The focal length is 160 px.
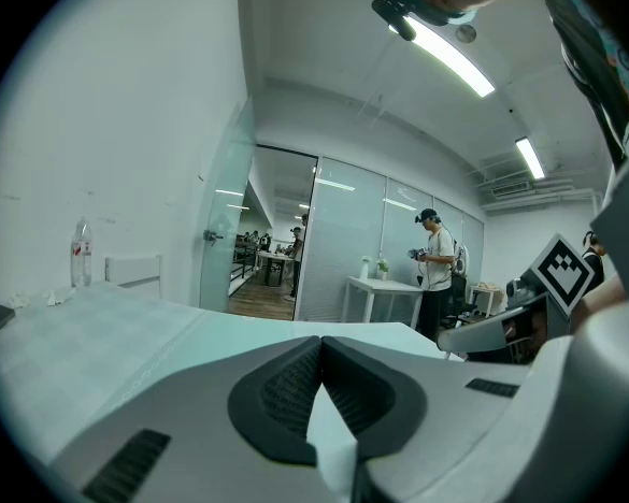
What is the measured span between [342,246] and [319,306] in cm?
87.2

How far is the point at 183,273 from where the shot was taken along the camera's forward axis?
37.89 inches

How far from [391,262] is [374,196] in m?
1.040

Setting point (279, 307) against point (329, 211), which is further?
point (279, 307)

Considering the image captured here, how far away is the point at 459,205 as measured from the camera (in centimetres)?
266.1

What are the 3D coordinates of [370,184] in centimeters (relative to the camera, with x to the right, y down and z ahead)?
(81.8, -100.2, 221.8)

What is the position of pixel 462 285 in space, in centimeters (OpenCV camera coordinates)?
(237.4, 54.0, 199.1)

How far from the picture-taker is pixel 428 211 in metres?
1.679

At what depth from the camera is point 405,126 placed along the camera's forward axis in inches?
89.57

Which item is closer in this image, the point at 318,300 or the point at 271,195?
the point at 318,300

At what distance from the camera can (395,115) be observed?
1939 millimetres

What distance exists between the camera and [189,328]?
0.330 m

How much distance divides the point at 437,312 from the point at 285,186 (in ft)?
10.325

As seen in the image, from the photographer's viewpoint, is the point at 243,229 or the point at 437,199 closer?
the point at 437,199

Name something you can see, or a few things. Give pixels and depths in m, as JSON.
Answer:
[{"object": "person", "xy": [438, 260], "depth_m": 1.481}]

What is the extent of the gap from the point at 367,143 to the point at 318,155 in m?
0.859

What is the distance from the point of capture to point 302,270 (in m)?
2.062

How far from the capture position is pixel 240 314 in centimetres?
209.6
